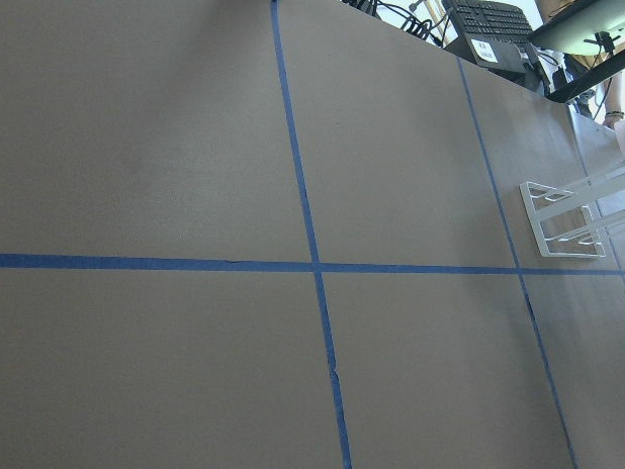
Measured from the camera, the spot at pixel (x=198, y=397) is 367 millimetres away.
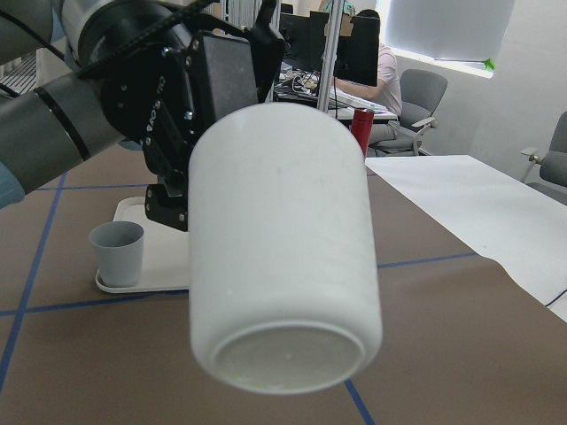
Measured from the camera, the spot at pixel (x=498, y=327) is 629 millimetres away.
